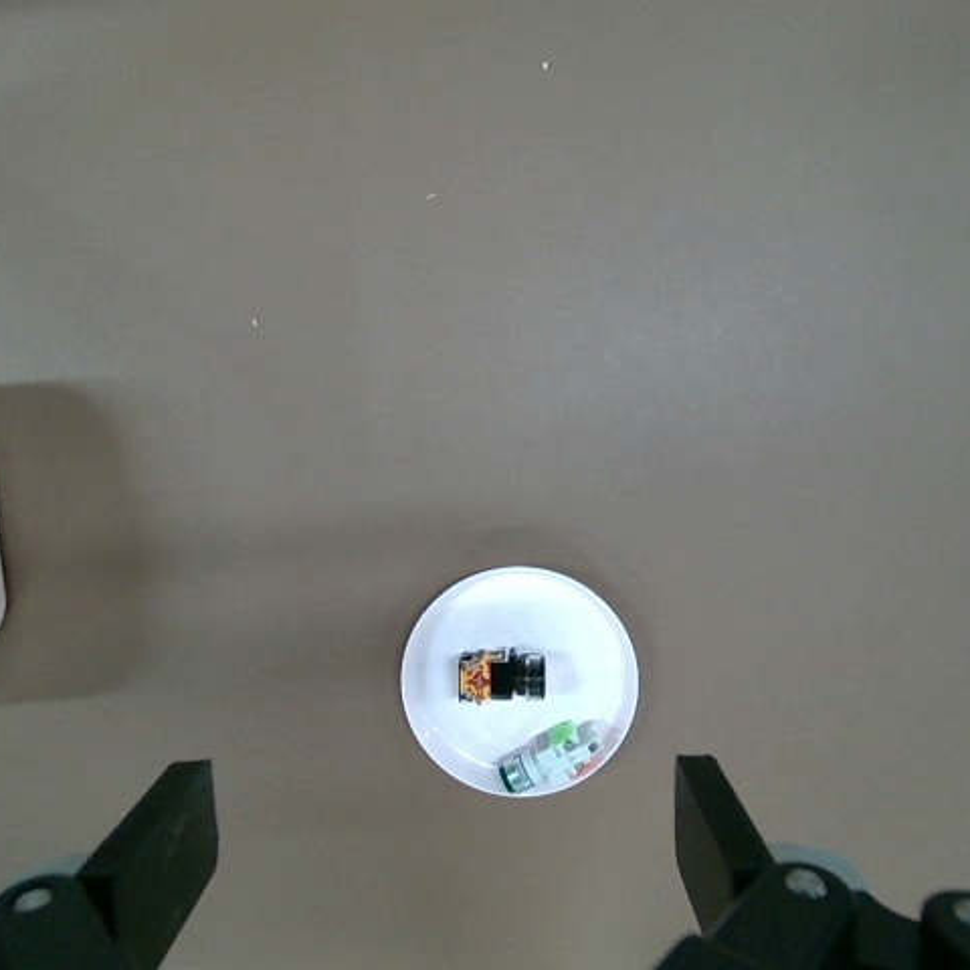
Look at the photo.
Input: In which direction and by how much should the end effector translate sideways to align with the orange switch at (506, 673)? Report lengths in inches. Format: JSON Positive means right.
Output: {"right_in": 0.9}
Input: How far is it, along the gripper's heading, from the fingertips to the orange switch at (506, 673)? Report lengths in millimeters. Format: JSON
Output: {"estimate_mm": 421}
